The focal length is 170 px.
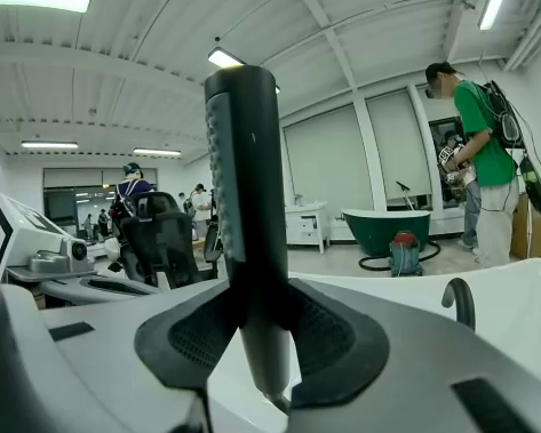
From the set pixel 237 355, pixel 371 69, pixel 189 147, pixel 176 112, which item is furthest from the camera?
pixel 189 147

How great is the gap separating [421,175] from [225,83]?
3422mm

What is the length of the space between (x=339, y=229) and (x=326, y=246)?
393mm

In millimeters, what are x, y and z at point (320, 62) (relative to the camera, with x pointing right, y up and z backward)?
(780, 2261, -1934)

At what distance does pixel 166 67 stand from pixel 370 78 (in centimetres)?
315.4

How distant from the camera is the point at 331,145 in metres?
3.069

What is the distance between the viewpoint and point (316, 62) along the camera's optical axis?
1.932 metres

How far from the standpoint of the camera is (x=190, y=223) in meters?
1.021

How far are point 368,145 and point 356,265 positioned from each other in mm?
1980

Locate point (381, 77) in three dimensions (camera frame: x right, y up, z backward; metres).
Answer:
(1.879, 2.238, -2.041)

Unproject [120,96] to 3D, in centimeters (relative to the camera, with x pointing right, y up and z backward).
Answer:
(-232.8, 179.7, -175.0)

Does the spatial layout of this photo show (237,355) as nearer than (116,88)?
Yes

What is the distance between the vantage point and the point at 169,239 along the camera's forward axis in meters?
1.008

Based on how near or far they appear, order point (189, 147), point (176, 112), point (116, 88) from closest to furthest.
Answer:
point (116, 88) < point (176, 112) < point (189, 147)

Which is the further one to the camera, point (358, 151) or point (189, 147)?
point (189, 147)

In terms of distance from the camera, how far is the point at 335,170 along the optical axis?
3129mm

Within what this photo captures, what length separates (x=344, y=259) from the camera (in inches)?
97.48

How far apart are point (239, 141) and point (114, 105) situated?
11.879ft

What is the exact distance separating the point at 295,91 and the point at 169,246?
3.213 meters

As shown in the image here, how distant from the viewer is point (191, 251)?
1.080 metres

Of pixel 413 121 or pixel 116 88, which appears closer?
pixel 116 88

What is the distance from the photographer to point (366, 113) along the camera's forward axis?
249.4 centimetres

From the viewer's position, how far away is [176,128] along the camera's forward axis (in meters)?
3.328
